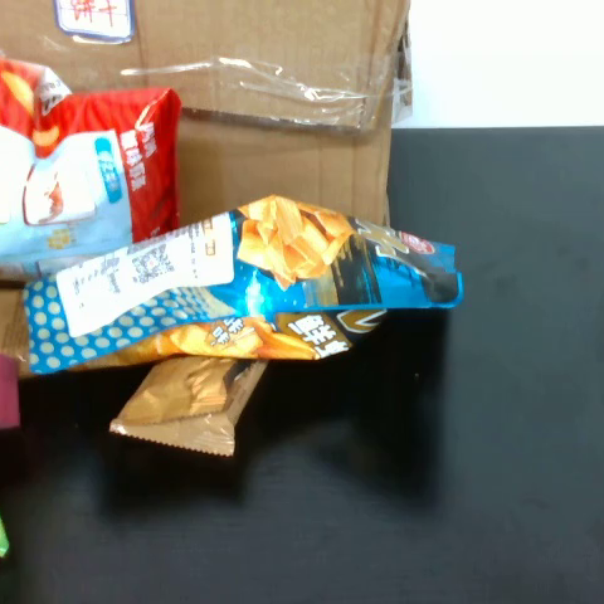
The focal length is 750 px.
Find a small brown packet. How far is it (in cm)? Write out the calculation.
Pixel: (188, 403)
Edge pixels: (177, 445), (196, 358)
Size in the image = √((196 - 177)² + (445 - 358)²) = 89 px
Real size ≈ 4.3 cm
Depth = focal length · real size / size in the image = 750 · 4.3 / 89 = 36.2 cm
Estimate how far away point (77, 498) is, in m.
0.35
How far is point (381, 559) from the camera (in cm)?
33.7
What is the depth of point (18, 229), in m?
0.34
